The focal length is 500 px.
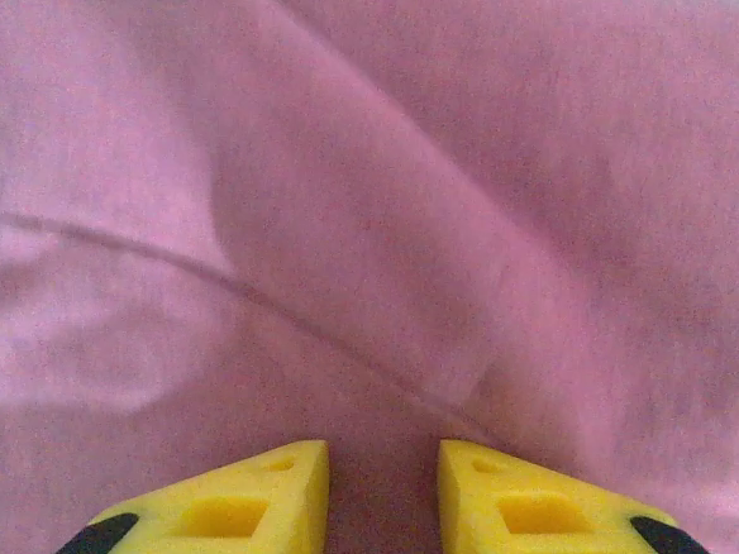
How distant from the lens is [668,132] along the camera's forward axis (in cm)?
9.0

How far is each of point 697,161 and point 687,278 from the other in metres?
0.022

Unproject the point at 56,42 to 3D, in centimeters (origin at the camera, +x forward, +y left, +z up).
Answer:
(9.1, 5.7, 4.3)

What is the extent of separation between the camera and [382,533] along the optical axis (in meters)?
0.096

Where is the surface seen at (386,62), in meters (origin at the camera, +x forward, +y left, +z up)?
(0.090, -0.003, 0.039)

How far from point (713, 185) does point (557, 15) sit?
0.042 meters

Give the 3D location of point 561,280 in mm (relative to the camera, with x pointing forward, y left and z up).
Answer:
(92, -36, -1)

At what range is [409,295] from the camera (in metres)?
0.093

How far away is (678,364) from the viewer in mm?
92

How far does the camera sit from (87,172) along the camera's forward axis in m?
0.092

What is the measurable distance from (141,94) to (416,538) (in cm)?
9.9

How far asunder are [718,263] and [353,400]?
0.239 ft

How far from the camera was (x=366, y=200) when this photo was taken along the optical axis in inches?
3.61

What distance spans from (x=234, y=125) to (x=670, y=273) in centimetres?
8.5

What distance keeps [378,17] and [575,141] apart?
0.138ft

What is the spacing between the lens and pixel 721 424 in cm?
9.3

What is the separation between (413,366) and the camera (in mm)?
94

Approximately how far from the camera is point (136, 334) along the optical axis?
0.310 ft
